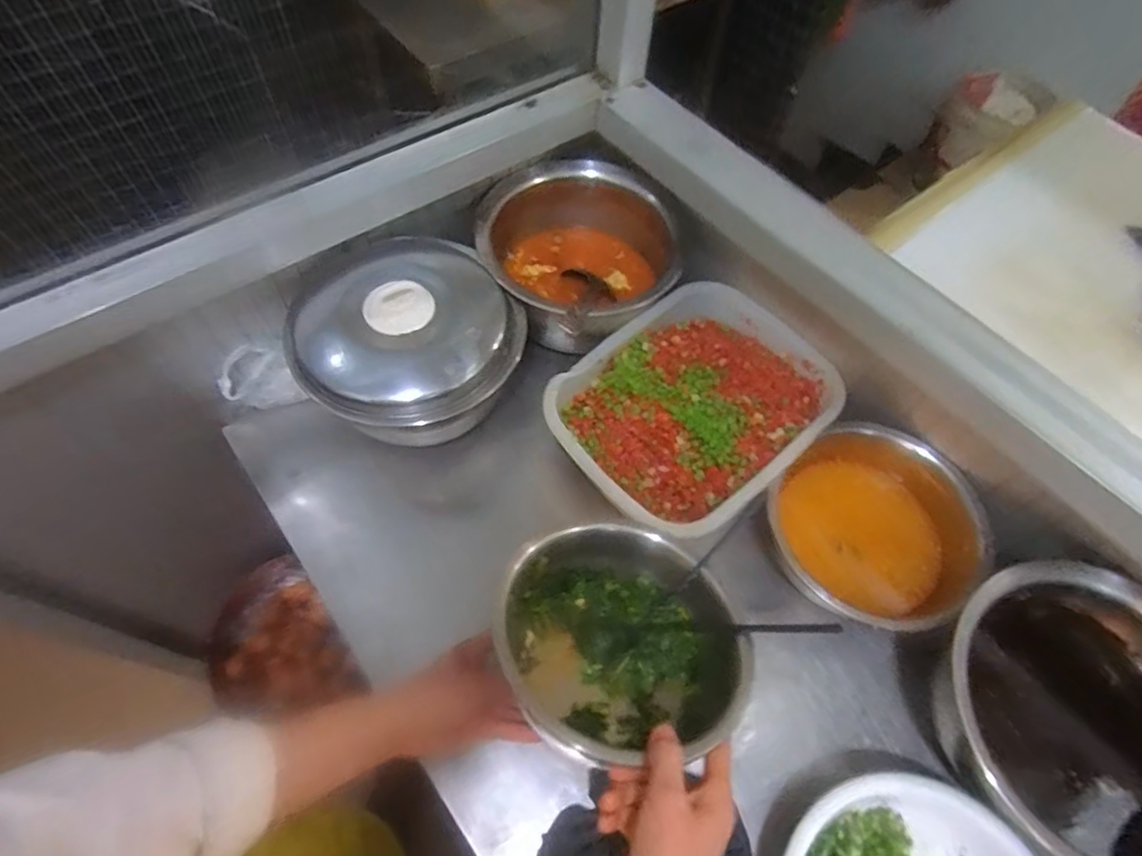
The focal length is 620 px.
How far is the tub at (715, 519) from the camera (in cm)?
76.2
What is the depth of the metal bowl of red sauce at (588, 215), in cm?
82.7
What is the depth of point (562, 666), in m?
0.511
